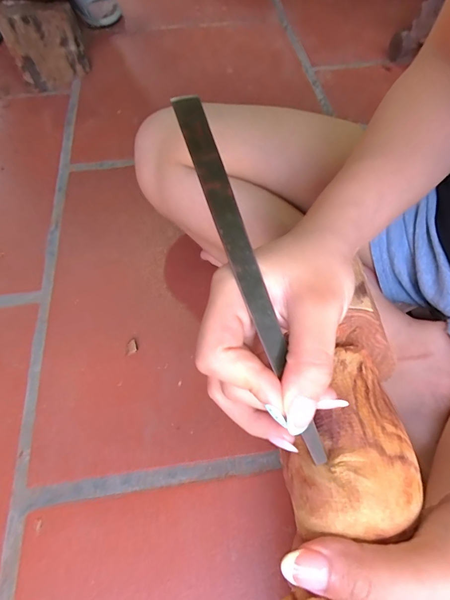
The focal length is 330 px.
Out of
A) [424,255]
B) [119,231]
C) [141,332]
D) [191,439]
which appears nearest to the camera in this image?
[424,255]

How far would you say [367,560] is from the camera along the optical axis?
12.5 cm

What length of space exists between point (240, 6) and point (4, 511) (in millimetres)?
1273

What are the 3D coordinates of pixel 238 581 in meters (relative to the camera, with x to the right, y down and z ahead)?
(0.012, 0.262, 0.308)

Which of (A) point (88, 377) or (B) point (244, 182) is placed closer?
(B) point (244, 182)

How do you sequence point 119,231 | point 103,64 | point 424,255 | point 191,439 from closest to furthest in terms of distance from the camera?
point 424,255 → point 191,439 → point 119,231 → point 103,64

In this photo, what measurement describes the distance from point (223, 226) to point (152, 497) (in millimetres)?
317

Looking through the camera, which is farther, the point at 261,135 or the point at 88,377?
the point at 88,377

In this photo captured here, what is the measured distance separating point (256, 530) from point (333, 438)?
0.780ft

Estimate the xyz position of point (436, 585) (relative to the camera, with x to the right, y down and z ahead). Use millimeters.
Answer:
(77, 104, 120)

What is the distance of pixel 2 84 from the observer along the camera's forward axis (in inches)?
29.60

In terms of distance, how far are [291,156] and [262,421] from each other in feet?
0.90

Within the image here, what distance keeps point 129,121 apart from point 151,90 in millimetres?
111

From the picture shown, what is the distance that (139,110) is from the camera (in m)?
0.71

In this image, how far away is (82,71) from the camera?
0.73 m

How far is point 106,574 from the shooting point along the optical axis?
315 millimetres

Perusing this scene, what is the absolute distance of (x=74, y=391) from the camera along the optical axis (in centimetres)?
40.0

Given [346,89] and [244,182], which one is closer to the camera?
[244,182]

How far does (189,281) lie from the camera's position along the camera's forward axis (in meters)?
0.47

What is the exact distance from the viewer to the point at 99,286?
47.4 cm

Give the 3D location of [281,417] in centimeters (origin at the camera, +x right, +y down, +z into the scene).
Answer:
(2.6, 5.3, 15.0)

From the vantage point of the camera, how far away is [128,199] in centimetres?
55.0

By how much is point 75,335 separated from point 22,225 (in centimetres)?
25.7
